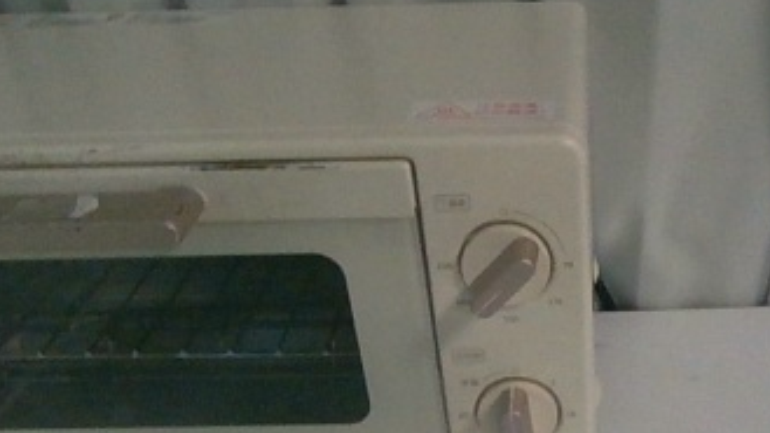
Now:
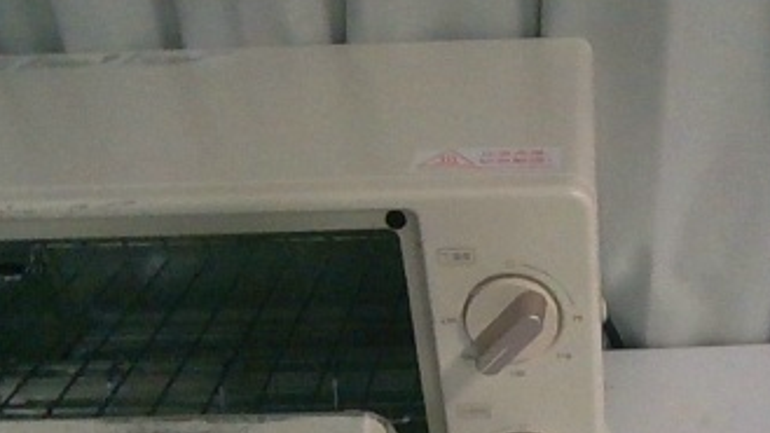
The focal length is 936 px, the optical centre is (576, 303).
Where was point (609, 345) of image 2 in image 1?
[601, 304]
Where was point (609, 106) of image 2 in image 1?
[602, 71]
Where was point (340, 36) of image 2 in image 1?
out of view
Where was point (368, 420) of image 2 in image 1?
moved
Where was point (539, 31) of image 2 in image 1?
out of view
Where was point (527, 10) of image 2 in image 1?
out of view
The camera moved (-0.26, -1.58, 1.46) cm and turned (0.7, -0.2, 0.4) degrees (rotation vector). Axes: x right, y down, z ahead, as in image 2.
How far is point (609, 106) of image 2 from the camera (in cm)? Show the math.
Same point in image 1: (602, 71)
Lens distortion: small
Without the rotation = (602, 71) rotated by (-0.7, 0.2, -0.4) degrees = (604, 83)
Parallax in y = 83 − 106 = -23 px
Pixels from centre = 83 − 303 = -220 px
Depth = (focal length × move down − pixels from centre × move ahead) ÷ parallax = (936 × (-1.58) − (-220) × 1.46) ÷ (-23) = (-1478.88 − (-321.2)) ÷ (-23) = -1157.68 ÷ (-23) = 50.3 cm
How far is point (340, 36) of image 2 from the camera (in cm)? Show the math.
Same point in image 1: out of view, so can't triangulate
Depth ≈ 49.8 cm
